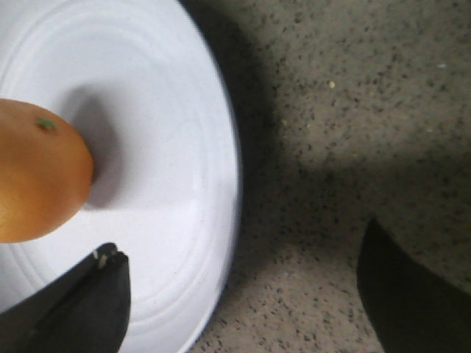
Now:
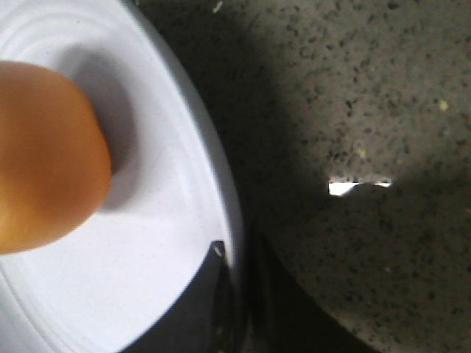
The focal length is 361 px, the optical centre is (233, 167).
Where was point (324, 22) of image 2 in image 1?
[257, 31]
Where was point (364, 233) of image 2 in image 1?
[290, 181]
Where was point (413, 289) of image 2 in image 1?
[324, 217]
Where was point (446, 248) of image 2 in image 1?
[342, 184]
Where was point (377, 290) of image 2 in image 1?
[300, 222]
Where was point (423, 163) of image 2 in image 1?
[325, 126]
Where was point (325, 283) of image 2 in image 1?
[265, 223]
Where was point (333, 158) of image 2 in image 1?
[267, 128]
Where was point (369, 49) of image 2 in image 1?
[286, 49]
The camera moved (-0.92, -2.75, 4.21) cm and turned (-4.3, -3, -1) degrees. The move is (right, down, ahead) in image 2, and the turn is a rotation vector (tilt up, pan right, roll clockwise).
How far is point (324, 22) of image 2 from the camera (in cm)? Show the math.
Match in image 1: (257, 31)
Lens distortion: small
Without the rotation = (257, 31) rotated by (4.3, 3, 1) degrees = (280, -1)
Shift in x = 280 - 324 = -44 px
Pixels from centre = 280 - 233 = 47 px
Depth = (focal length * move right - pixels from centre * move ahead) / shift = (361 * (-0.92) - 47 * 4.21) / (-44) = (-332.12 - 197.87) / (-44) = -529.99 / (-44) = 12.0 cm
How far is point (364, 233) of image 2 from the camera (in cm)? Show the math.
Match in image 1: (290, 181)
Lens distortion: small
Without the rotation = (290, 181) rotated by (4.3, 3, 1) degrees = (310, 155)
Shift in y = 155 - 233 = -78 px
Pixels from centre = 155 - 167 = -12 px
Depth = (focal length * move down - pixels from centre * move ahead) / shift = (361 * (-2.75) - (-12) * 4.21) / (-78) = (-992.75 - (-50.52)) / (-78) = -942.23 / (-78) = 12.1 cm
